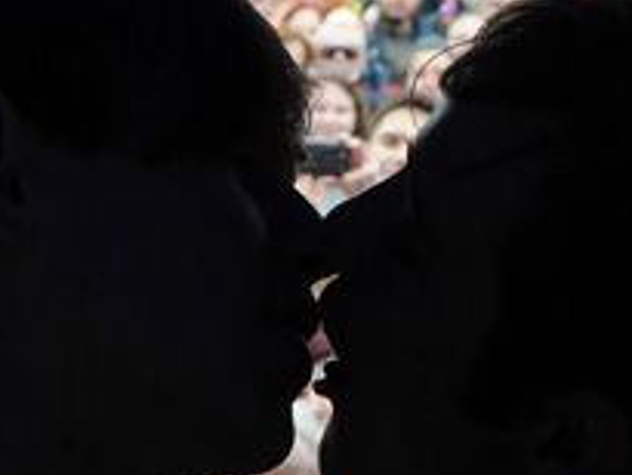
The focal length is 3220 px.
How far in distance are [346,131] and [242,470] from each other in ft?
26.2

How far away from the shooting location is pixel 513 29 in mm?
1502

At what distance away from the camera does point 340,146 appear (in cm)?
736

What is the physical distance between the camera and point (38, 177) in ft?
4.98

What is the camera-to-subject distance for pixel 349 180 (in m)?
8.77

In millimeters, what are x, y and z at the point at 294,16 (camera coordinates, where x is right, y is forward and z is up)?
(-85, 12642, 864)

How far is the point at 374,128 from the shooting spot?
935 cm

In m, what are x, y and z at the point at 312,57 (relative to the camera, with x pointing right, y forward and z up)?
(-0.01, 11.90, 0.67)

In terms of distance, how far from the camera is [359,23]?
12.3m

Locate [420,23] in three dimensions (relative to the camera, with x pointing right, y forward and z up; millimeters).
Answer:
(475, 14621, 971)

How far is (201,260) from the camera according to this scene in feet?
5.07

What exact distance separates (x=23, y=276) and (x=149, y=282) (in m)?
0.06

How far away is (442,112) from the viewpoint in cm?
151

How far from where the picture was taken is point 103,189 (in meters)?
1.53
